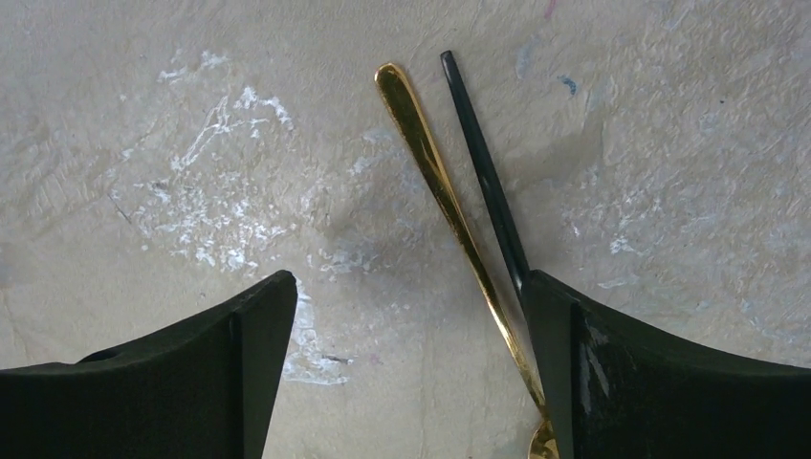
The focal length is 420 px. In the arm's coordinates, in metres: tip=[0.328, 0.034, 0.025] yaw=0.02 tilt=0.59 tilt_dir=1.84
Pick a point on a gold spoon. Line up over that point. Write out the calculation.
Gold spoon: pixel (392, 83)
Going straight down, the gripper lands at: (415, 262)
Offset right in the picture ≈ -0.007 m
Offset up in the picture ≈ 0.066 m
Picture right, in the arm's axes = (cos(yaw), sin(yaw)) = (cos(0.02), sin(0.02)) = (1.000, 0.020)
Picture up, in the arm's axes = (-sin(yaw), cos(yaw)) = (-0.020, 1.000)
Move = offset right · picture right + offset up · picture up = -0.007 · (1.000, 0.020) + 0.066 · (-0.020, 1.000) = (-0.008, 0.066) m
New position = tip + move = (0.328, 0.034) + (-0.008, 0.066) = (0.320, 0.100) m
Length of the move = √((-0.008)² + 0.066²) = 0.066 m
Already lined up (within 0.02 m)? 0.066 ≥ 0.02, so no
